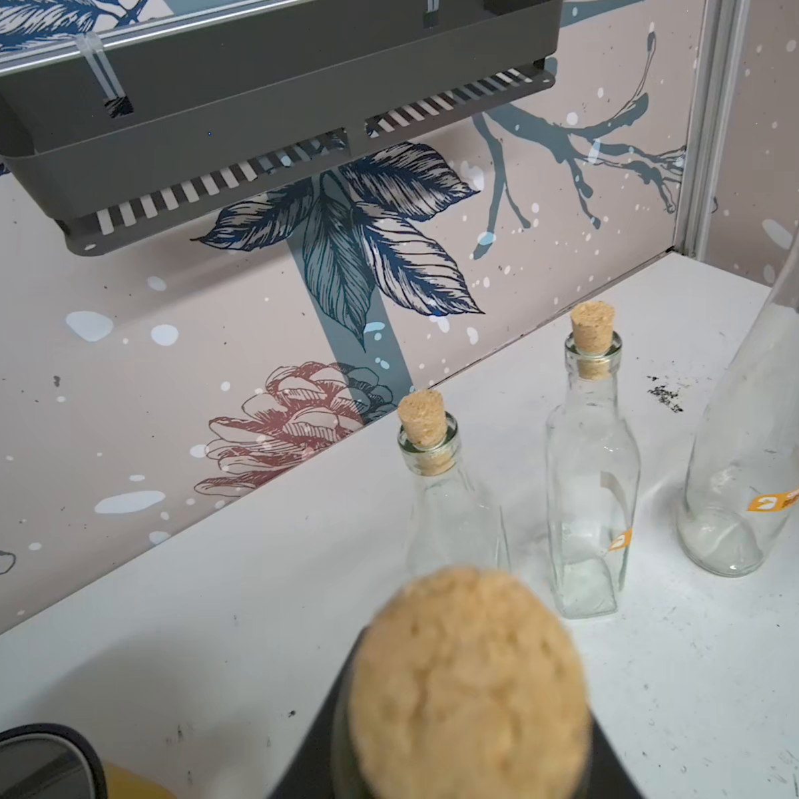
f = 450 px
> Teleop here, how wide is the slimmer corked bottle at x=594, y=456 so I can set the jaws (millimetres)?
56 millimetres wide.
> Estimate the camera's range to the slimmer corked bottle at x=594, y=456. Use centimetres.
It's 26.8 centimetres away.
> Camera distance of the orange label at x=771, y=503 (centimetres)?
It's 31.9 centimetres away.
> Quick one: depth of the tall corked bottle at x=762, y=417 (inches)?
Somewhere near 11.5 inches.
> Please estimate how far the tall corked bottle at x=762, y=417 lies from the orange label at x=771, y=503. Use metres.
About 0.069 metres apart.
